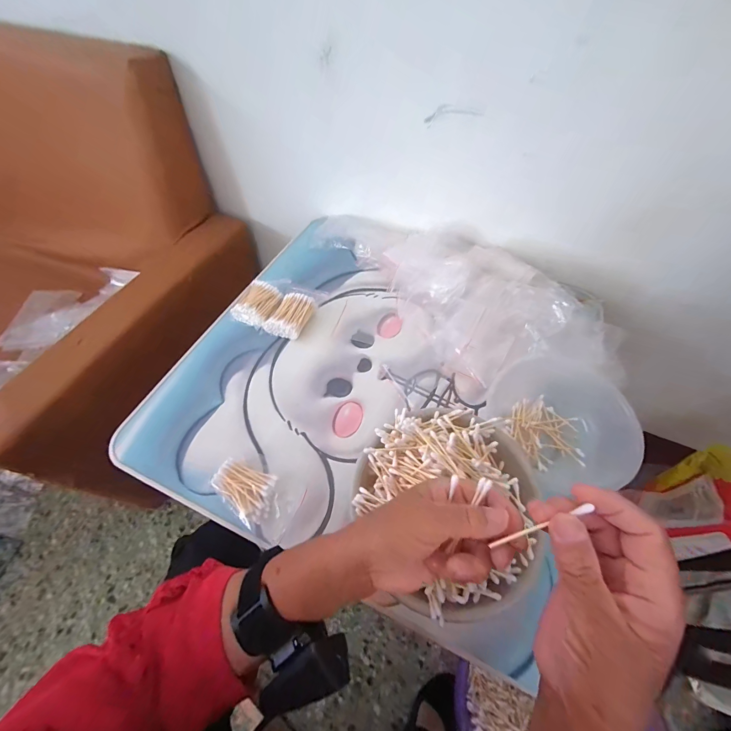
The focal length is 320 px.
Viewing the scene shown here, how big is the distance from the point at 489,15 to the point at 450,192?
1.063 ft

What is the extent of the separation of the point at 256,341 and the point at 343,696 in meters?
0.739

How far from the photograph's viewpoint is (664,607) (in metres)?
0.168

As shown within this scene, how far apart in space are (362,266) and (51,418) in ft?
1.845

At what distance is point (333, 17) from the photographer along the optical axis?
0.648 metres

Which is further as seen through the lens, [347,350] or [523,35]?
[523,35]

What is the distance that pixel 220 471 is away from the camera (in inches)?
15.07

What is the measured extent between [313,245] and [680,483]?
2.805 feet

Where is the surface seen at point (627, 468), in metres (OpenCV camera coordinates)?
(0.286, 0.113, 0.353)

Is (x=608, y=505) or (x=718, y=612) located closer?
(x=608, y=505)

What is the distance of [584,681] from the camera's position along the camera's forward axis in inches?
6.60

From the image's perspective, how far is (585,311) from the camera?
49.7 centimetres

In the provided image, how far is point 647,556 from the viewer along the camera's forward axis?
6.98 inches

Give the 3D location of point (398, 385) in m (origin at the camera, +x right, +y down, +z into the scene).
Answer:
(0.047, 0.028, 0.462)

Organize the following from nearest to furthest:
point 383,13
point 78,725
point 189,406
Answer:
point 78,725 → point 189,406 → point 383,13

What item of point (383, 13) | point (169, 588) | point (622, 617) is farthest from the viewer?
point (383, 13)

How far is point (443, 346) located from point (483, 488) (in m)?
0.276

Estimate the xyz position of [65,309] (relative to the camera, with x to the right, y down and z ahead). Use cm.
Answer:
(-74.8, -14.1, 80.5)

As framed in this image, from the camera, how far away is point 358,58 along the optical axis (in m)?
0.697

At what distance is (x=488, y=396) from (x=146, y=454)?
1.501 ft

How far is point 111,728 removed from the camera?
20.6cm

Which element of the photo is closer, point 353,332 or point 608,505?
point 608,505

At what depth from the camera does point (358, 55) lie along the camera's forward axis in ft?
2.270
